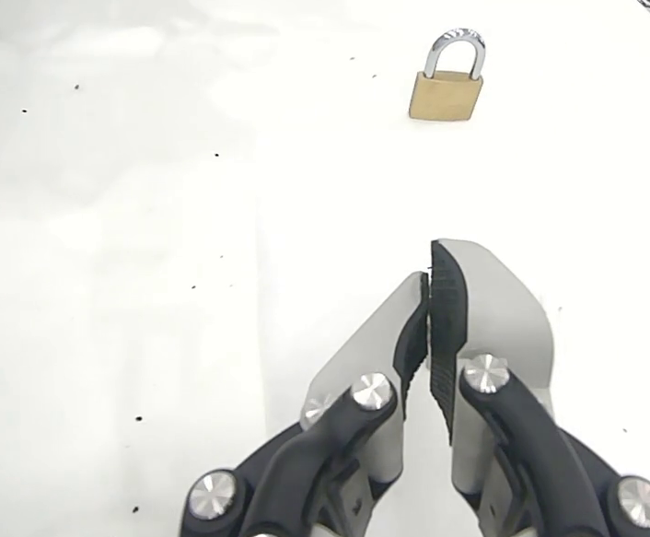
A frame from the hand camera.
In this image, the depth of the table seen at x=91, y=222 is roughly 0.254 m.
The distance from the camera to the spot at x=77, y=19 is 0.345 m.
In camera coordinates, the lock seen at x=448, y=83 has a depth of 0.276 m.
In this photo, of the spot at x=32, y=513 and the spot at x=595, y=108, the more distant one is the spot at x=595, y=108.
